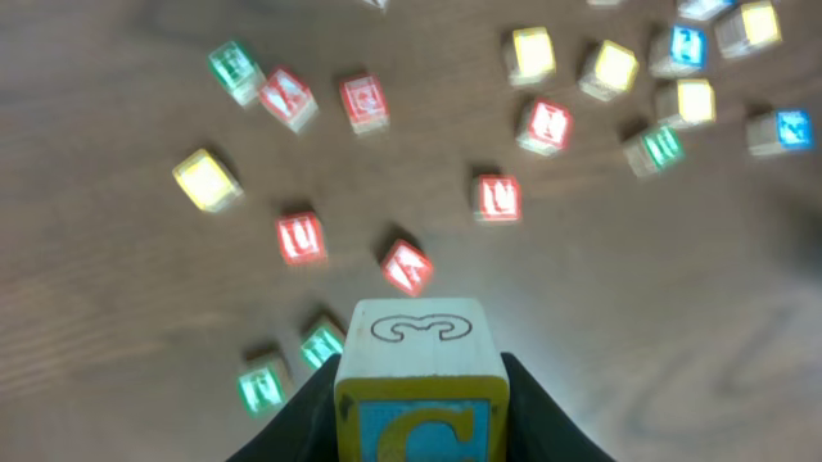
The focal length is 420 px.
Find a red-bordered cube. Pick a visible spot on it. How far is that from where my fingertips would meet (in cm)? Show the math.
Where the fingertips would meet: at (410, 379), depth ≈ 9.5 cm
Red-bordered cube: at (406, 265), depth ≈ 32.6 cm
Ahead = object depth - fingertip depth = 32.6 - 9.5 = 23.1 cm
Right of the fingertips ≈ -0.5 cm
Down from the fingertips ≈ -0.8 cm
Straight-line distance = √(ahead² + right² + down²) = √(23.1² + (-0.5)² + (-0.8)²) = 23.1 cm
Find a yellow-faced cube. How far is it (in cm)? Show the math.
Position in the image: (207, 181)
Edges: (189, 195), (225, 168)
Span in pixels = √((225 - 189)² + (195 - 168)²) = 45 px
Real span ≈ 3.3 cm
Depth = focal length × real span / span in pixels = 420 × 3.3 / 45 = 30.8 cm
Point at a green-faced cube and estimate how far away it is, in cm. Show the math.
Position in the image: (235, 69)
Edges: (223, 84), (253, 61)
Span in pixels = √((253 - 223)² + (84 - 61)²) = 38 px
Real span ≈ 2.9 cm
Depth = focal length × real span / span in pixels = 420 × 2.9 / 38 = 32.1 cm
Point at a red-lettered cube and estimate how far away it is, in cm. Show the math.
Position in the image: (364, 96)
Edges: (357, 77), (372, 130)
Span in pixels = √((372 - 357)² + (130 - 77)²) = 55 px
Real span ≈ 4.3 cm
Depth = focal length × real span / span in pixels = 420 × 4.3 / 55 = 32.8 cm
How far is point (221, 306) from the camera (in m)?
0.34
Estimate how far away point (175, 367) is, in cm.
33.4
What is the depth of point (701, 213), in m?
0.39
